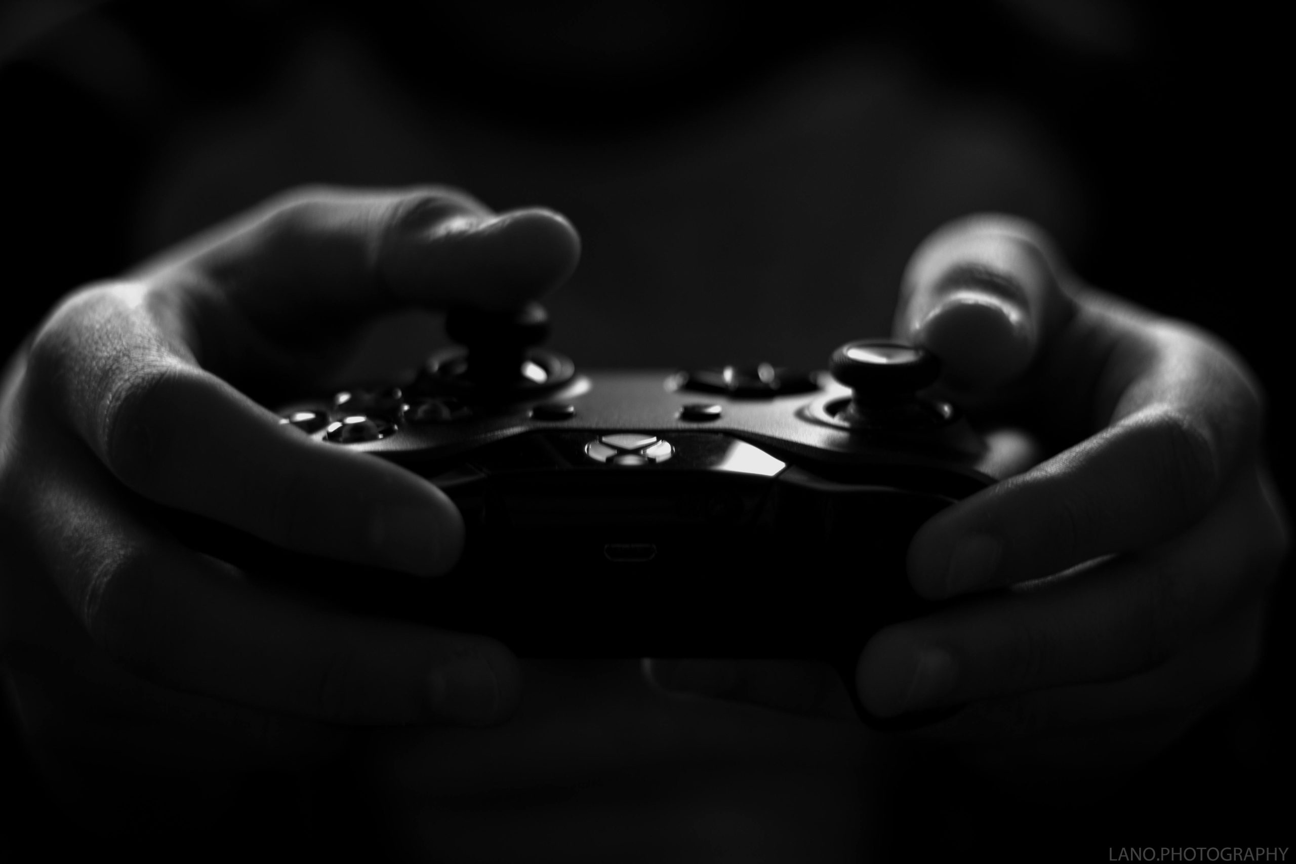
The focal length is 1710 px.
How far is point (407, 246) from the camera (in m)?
0.26
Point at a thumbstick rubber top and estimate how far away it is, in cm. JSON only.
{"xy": [883, 368], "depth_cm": 23.8}
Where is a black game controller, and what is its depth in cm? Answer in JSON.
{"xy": [656, 499], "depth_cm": 21.9}
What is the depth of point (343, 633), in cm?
22.1
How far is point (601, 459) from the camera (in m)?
0.22
